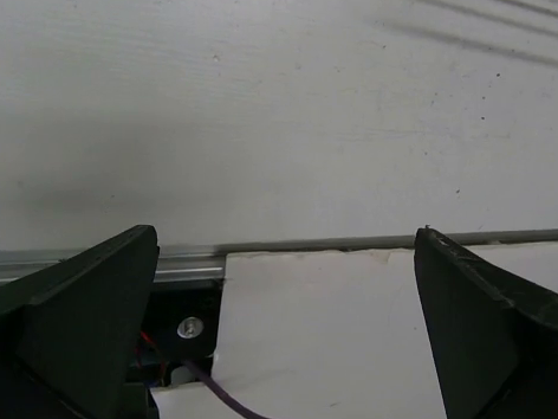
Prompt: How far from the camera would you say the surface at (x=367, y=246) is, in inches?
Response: 15.5 in

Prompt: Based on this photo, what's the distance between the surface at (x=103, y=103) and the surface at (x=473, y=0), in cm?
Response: 26.0 cm

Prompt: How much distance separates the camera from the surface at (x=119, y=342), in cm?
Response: 12.5 cm

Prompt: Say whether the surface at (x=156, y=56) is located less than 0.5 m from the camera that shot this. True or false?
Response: True

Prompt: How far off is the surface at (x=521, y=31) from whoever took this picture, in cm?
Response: 34.0 cm

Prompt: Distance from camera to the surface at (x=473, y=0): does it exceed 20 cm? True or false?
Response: True

